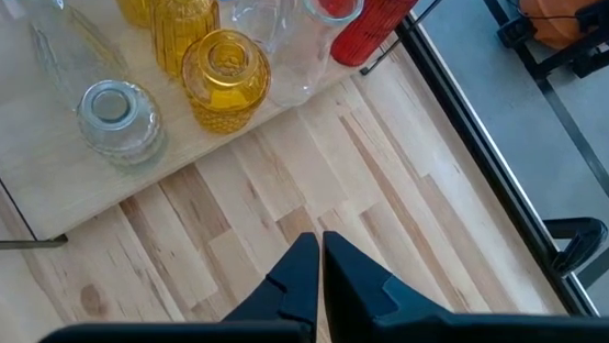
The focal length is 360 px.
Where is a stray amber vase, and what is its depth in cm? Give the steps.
Location: (226, 74)
Edges: (188, 94), (268, 65)
Size in the image = sqrt((268 - 188)^2 + (94 - 65)^2) = 85 px
True size: about 6.9 cm
Depth = focal length * true size / size in the image = 360 * 6.9 / 85 = 29.2 cm
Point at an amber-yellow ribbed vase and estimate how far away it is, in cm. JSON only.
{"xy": [138, 8], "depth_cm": 32.4}
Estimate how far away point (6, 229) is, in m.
0.341
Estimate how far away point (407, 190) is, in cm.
44.7
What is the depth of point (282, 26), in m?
0.299
